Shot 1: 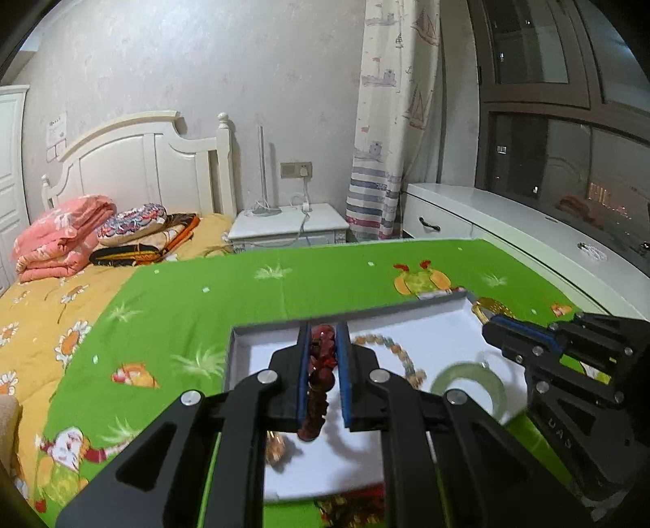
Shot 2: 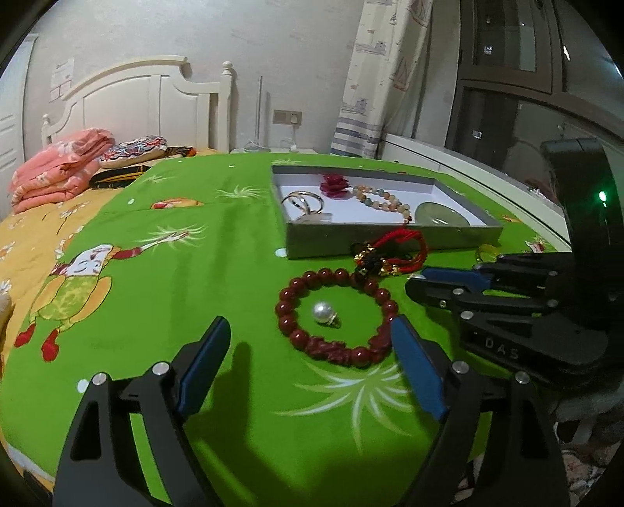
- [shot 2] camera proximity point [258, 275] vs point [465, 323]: Point [465, 323]
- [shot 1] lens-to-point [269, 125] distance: 117 centimeters
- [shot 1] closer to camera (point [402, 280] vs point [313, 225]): Point [402, 280]
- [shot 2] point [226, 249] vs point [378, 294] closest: Point [378, 294]
